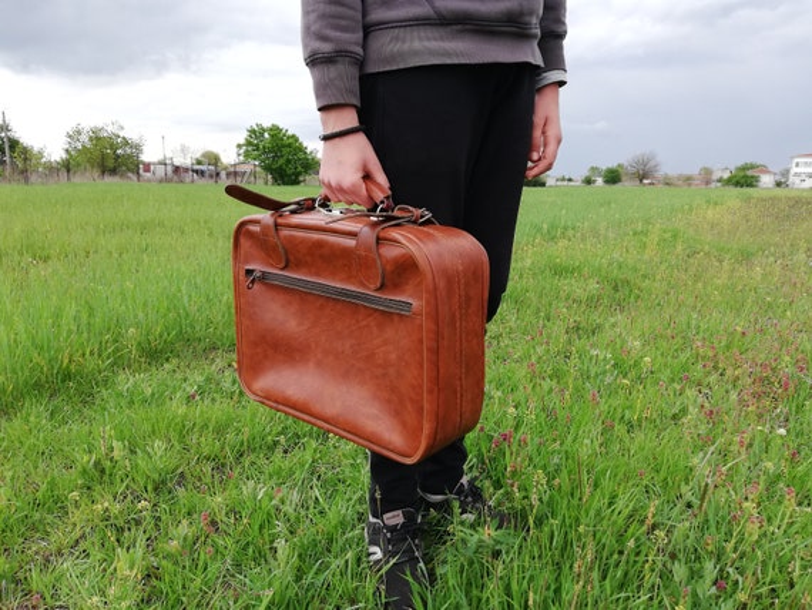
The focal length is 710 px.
distance from camera to the black pants near x=459, y=184 in mm? Return JSON.
Answer:
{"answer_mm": 1158}
Could you tell me the width of the brown leather suitcase near x=361, y=322 in mm? Return JSON.
Answer:
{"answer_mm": 356}
Could you tell me the width of the suitcase zipper near x=328, y=291 in mm? Return JSON.
Answer:
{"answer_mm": 17}
